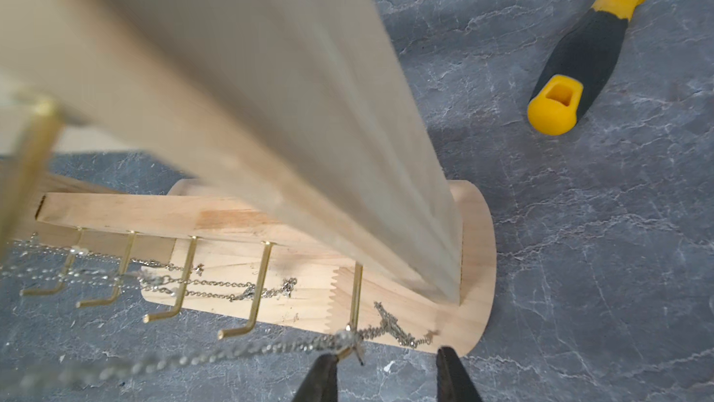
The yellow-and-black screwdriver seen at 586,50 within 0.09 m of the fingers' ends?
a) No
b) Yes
a
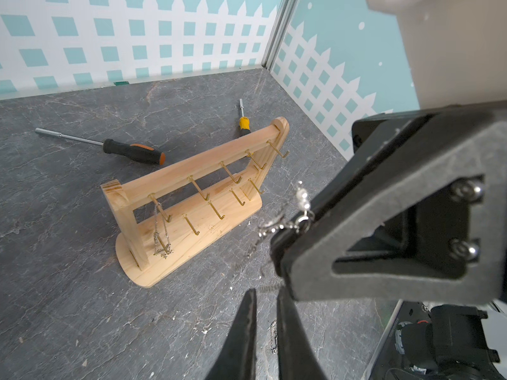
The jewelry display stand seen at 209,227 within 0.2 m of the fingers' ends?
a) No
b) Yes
a
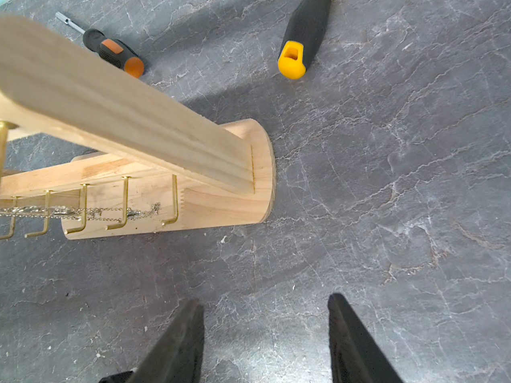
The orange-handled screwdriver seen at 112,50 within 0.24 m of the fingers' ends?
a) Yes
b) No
b
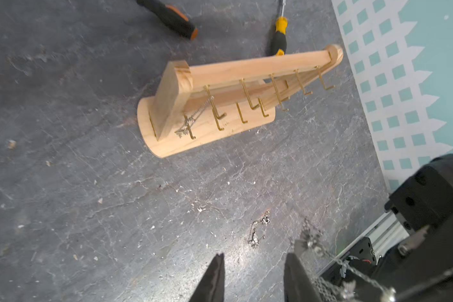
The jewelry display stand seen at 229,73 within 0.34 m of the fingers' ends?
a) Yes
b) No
a
